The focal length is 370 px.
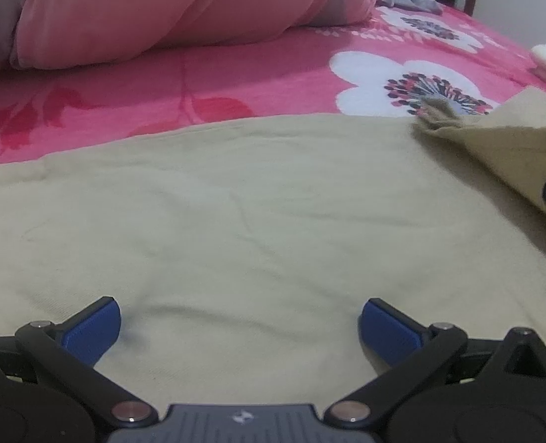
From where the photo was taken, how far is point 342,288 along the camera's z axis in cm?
15.0

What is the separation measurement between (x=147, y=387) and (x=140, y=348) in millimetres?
16

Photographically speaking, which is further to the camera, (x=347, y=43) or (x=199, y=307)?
(x=347, y=43)

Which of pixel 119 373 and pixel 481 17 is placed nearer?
pixel 119 373

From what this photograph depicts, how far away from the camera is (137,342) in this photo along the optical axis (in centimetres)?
12.1

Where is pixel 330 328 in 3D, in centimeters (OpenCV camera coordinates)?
(2.2, 4.0, 13.5)

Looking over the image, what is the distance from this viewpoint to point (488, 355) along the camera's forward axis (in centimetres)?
8.5

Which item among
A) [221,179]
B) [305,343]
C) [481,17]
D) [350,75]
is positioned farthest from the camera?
[481,17]

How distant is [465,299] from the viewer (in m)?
0.15

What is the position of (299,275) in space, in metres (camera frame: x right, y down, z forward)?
(0.011, 0.023, 0.153)

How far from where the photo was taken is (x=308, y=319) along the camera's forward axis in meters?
0.14

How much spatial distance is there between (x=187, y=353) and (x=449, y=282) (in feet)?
0.39

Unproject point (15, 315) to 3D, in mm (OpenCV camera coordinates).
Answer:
(-105, 40, 122)

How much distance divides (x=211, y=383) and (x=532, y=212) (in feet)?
0.73

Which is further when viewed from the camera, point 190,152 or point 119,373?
point 190,152

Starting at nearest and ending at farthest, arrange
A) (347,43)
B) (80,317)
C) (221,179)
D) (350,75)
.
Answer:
(80,317)
(221,179)
(350,75)
(347,43)

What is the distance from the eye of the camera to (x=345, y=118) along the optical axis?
259 mm

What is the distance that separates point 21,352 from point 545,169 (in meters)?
0.26

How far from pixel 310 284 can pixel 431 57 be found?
1.443 feet

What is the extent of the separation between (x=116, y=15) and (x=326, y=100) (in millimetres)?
203

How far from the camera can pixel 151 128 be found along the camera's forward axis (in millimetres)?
259

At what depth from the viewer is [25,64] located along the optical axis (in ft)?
0.95

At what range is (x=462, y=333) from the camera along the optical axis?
0.09 m
